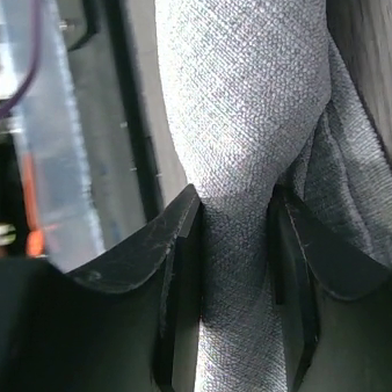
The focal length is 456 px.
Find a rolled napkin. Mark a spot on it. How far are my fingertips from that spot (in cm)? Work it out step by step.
Where the fingertips would meet: at (242, 197), depth: about 14.9 cm
Rolled napkin: at (240, 38), depth: about 11.5 cm
Ahead = object depth - fingertip depth = 11.5 - 14.9 = -3.4 cm
Right of the fingertips: about 0.0 cm
Down from the fingertips: about -4.4 cm
Distance = sqrt(ahead^2 + right^2 + down^2) = sqrt((-3.4)^2 + 0.0^2 + (-4.4)^2) = 5.6 cm
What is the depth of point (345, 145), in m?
0.126
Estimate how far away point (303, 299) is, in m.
0.075
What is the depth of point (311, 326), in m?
0.063
